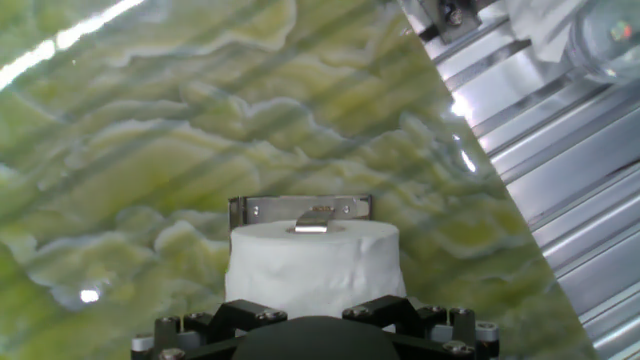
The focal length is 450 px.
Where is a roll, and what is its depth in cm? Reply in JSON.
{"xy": [310, 274], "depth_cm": 21.5}
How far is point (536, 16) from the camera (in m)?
0.316
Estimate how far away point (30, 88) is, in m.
0.325
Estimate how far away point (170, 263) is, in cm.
32.8
